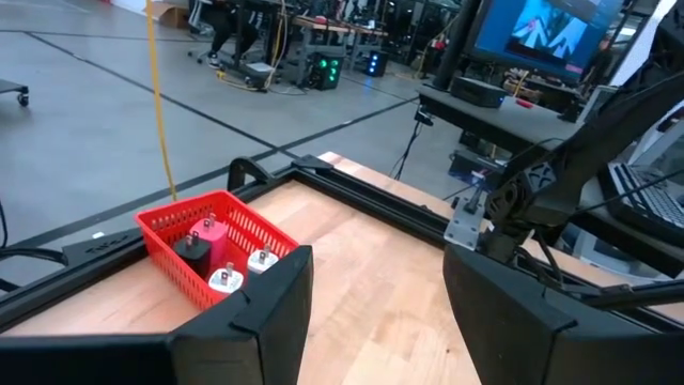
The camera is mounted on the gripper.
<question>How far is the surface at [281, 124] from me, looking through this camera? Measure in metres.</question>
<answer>3.30 meters</answer>
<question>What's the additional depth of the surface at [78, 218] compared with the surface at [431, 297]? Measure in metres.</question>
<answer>1.15 meters</answer>
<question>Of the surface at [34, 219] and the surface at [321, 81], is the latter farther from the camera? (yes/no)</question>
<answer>yes</answer>
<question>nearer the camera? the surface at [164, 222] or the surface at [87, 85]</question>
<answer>the surface at [164, 222]</answer>
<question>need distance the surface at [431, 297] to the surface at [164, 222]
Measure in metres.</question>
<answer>0.34 meters</answer>
